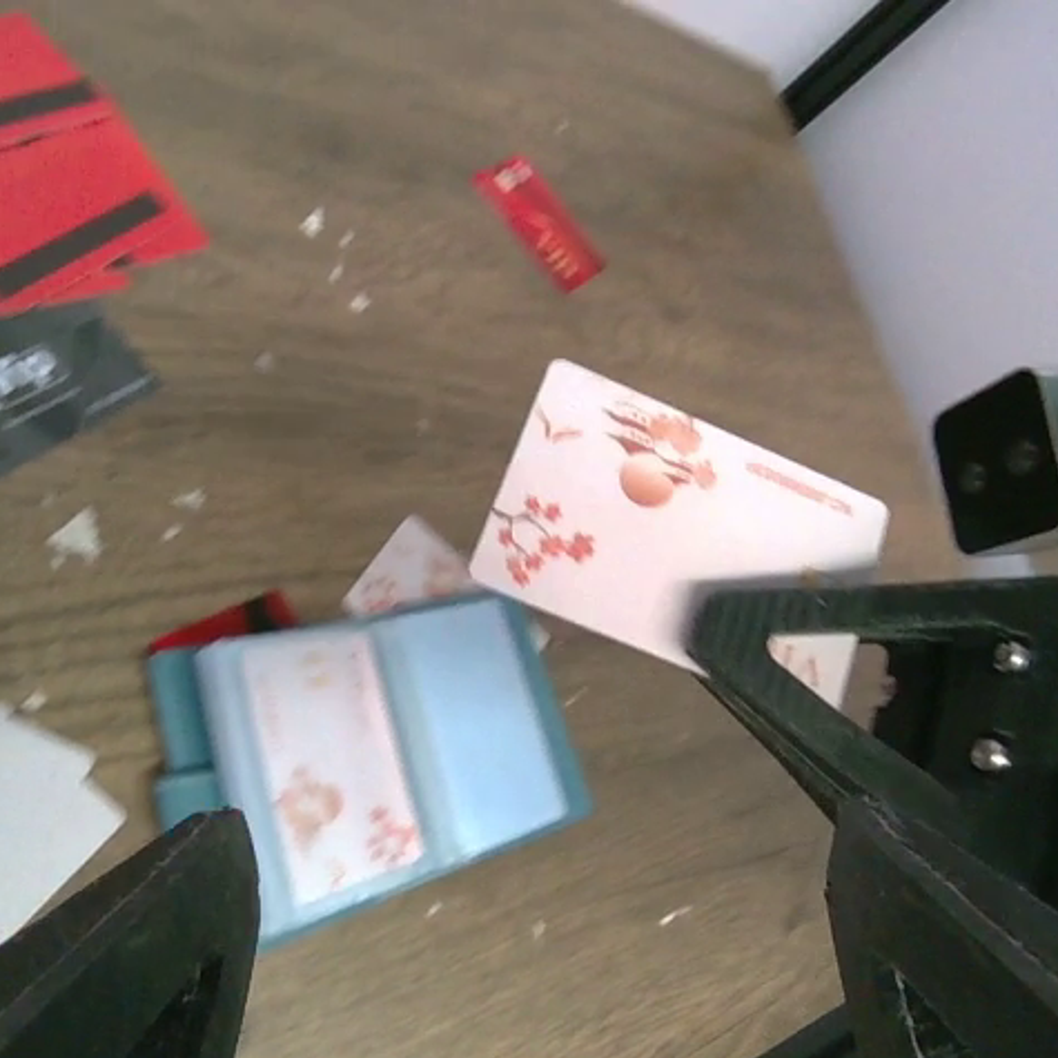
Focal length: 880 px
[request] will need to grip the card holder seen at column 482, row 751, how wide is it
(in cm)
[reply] approximately 9.8 centimetres
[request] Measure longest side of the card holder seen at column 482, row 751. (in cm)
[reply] approximately 16.3 centimetres
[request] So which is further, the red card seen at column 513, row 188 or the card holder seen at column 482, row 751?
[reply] the red card
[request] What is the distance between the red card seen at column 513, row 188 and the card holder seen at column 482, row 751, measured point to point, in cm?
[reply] approximately 33.7 centimetres
